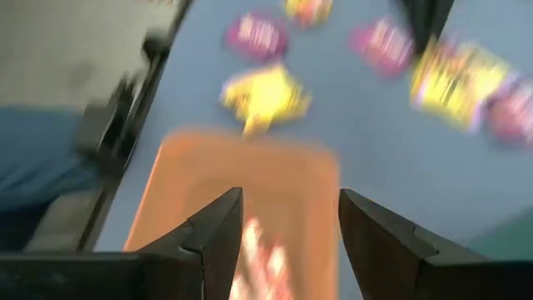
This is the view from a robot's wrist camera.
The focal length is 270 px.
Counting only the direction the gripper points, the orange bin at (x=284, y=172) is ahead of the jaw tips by 11 cm.
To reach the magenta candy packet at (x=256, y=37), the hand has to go left.
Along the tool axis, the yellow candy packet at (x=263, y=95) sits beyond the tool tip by 19 cm.
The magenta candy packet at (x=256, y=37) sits 34 cm from the camera.
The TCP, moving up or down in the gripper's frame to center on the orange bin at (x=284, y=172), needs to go 4 cm down.
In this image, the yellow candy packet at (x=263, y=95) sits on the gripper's left.
